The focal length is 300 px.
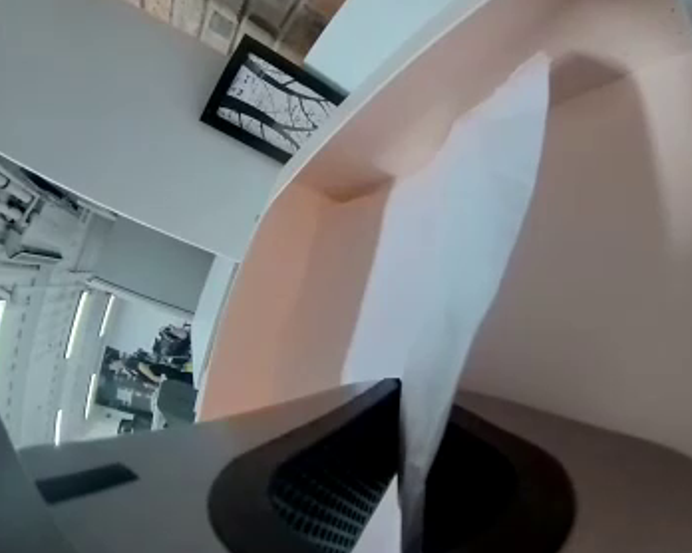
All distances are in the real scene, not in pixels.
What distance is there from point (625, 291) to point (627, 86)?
0.222 ft

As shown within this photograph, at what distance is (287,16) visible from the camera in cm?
32.2

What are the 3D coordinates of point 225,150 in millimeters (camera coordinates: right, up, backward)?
(-153, 151, -348)

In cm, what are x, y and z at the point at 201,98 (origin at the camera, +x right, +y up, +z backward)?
(-18.9, 21.5, -33.0)

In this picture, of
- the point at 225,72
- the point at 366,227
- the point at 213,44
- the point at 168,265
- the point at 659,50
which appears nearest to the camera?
the point at 659,50

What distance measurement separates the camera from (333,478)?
7.8 centimetres

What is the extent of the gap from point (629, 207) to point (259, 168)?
38.3 centimetres

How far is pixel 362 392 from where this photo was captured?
0.102m

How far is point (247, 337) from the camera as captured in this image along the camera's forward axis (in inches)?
6.06

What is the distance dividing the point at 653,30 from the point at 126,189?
41.7 cm

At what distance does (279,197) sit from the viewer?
0.156 m

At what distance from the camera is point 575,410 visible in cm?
5.9

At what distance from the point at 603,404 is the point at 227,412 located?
0.156 metres

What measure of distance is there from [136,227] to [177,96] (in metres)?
2.230

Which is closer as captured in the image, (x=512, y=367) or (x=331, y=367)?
(x=512, y=367)

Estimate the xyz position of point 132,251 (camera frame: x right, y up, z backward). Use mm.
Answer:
(-1578, 143, -2051)

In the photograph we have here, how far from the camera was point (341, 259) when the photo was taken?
17.0 cm

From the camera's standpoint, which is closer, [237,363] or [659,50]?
[659,50]

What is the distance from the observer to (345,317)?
0.541 ft

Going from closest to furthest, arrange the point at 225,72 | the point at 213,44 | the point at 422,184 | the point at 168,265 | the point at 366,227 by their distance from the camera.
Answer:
the point at 422,184
the point at 366,227
the point at 225,72
the point at 213,44
the point at 168,265

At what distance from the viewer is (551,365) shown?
2.70 inches

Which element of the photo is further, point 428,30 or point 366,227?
point 366,227

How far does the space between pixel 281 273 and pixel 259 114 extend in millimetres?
266
